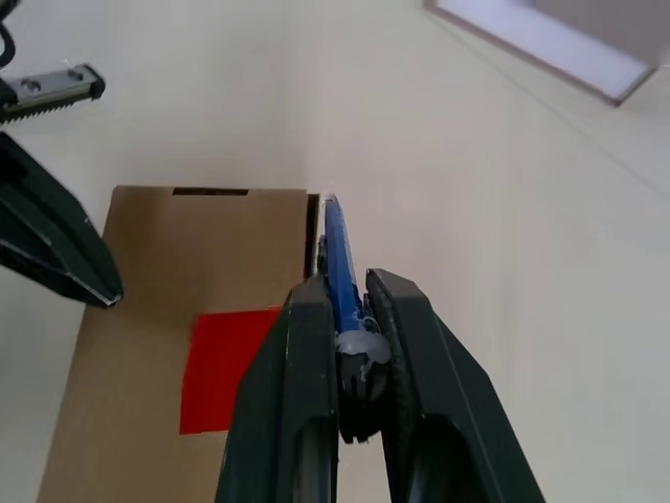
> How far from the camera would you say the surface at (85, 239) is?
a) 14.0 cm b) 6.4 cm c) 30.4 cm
a
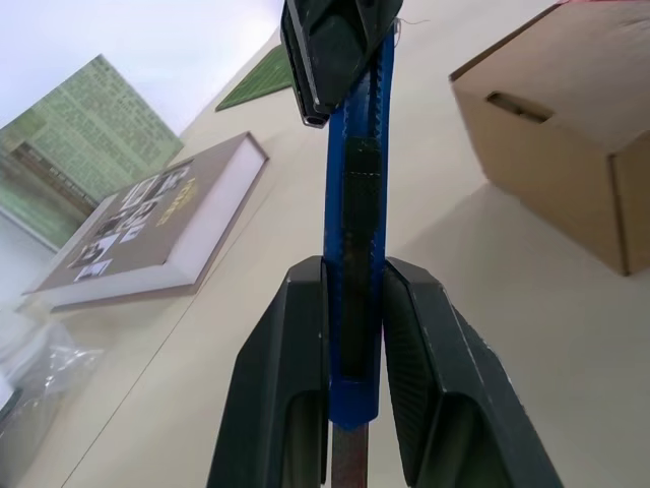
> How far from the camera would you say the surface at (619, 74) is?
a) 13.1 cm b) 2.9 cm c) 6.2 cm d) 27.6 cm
a
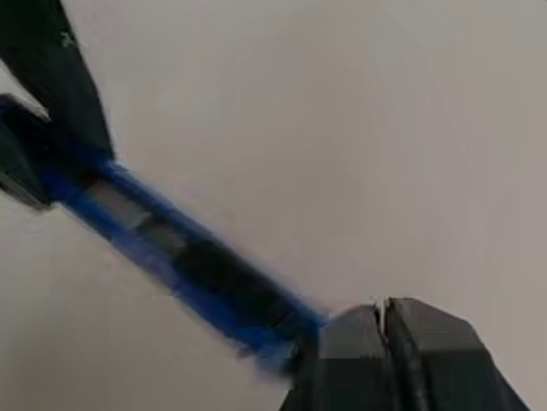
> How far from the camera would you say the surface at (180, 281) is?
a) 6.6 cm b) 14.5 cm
b
